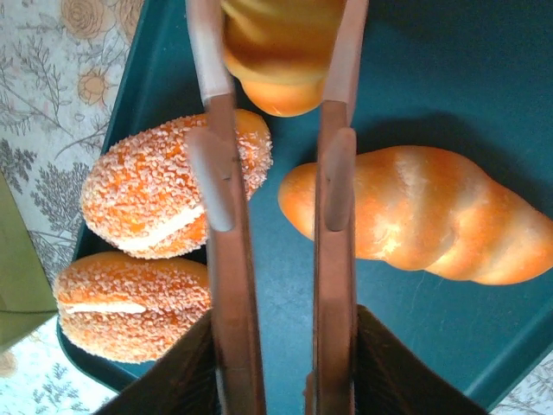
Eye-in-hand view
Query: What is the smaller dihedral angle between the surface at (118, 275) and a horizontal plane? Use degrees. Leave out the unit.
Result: 61
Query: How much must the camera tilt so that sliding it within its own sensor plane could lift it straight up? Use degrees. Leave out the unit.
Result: 71
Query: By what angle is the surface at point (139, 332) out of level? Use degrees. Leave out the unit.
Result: 14
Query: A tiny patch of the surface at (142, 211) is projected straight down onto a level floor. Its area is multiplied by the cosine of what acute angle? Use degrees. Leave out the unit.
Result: 16
